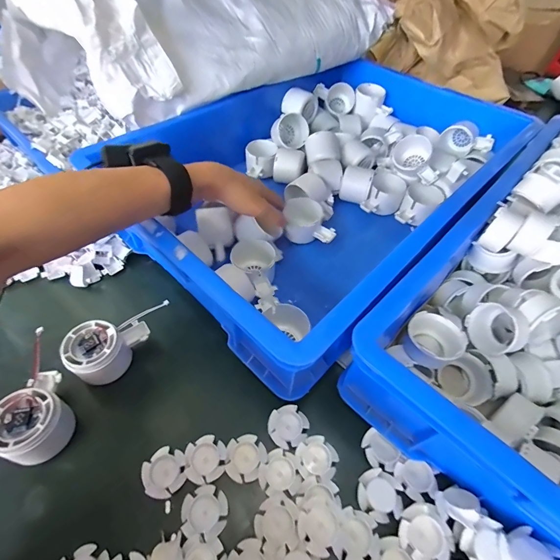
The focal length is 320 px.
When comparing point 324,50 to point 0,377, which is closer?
point 0,377

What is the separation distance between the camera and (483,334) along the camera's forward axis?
0.347 meters

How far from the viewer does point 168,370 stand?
0.380 meters

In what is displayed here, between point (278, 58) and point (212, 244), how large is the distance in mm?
344

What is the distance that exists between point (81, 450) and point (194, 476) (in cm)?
11.8

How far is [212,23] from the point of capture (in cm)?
49.6

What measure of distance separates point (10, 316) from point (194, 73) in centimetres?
43.3

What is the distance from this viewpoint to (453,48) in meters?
0.622

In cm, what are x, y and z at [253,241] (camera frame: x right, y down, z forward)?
(-3.5, -5.2, 42.7)

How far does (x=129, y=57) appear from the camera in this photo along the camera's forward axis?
420 mm

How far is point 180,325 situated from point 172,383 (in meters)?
0.074

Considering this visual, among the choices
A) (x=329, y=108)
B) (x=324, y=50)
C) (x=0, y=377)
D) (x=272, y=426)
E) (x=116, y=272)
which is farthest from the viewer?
(x=329, y=108)

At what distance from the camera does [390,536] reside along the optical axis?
0.278 meters

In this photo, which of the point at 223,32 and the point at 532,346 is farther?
the point at 223,32

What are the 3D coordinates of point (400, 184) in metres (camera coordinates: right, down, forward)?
(0.202, -0.160, 0.533)

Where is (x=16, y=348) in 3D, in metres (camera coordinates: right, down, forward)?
(-0.320, 0.083, 0.386)

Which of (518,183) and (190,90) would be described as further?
(190,90)

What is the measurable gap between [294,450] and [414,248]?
0.790 ft

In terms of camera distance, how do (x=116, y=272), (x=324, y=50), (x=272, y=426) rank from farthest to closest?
(x=324, y=50) → (x=116, y=272) → (x=272, y=426)

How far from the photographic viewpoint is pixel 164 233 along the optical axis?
0.337m

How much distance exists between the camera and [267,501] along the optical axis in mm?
291

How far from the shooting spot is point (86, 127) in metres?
0.520

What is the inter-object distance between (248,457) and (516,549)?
0.230 meters
